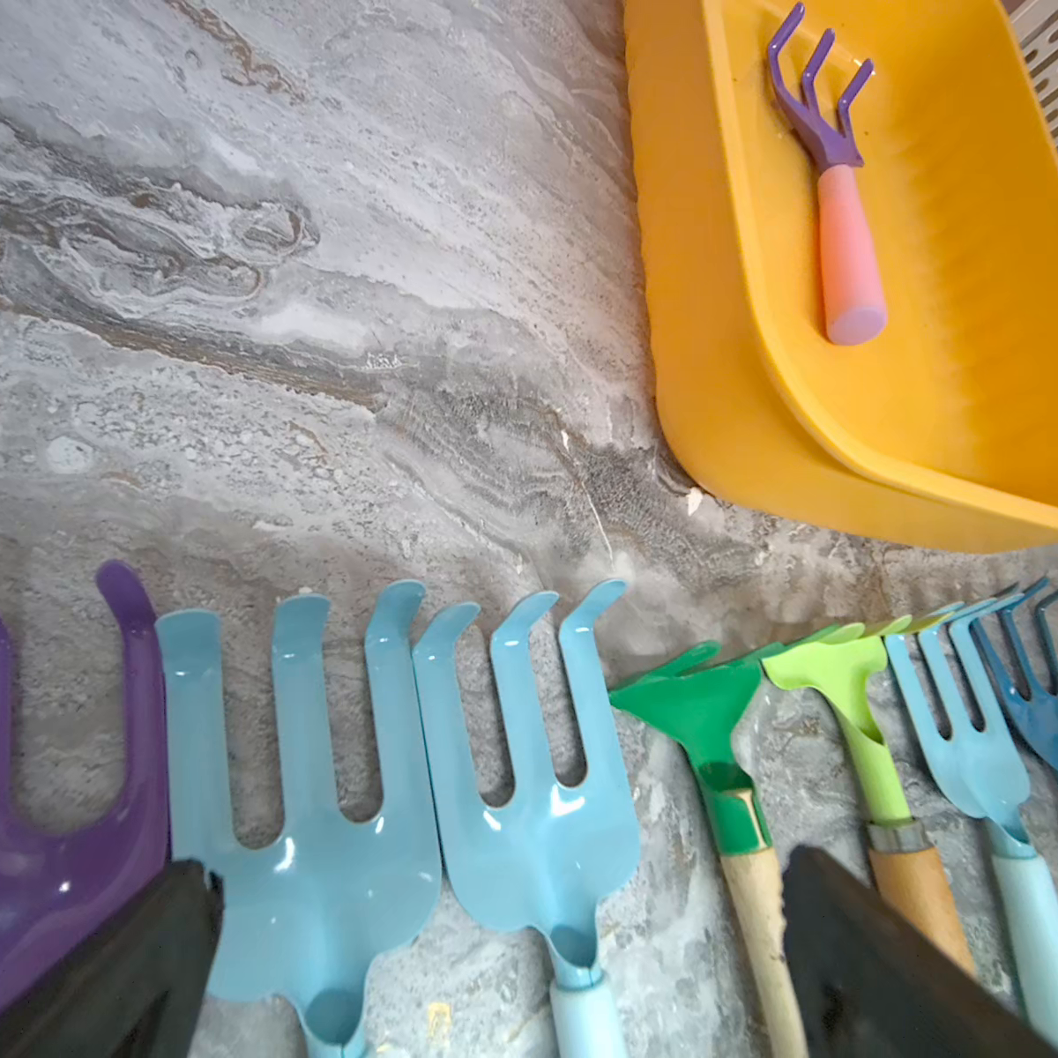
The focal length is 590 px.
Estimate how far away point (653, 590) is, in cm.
22.1
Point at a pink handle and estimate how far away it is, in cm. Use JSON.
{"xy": [854, 299], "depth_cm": 28.2}
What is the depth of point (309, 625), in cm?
15.6
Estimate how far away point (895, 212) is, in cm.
35.7
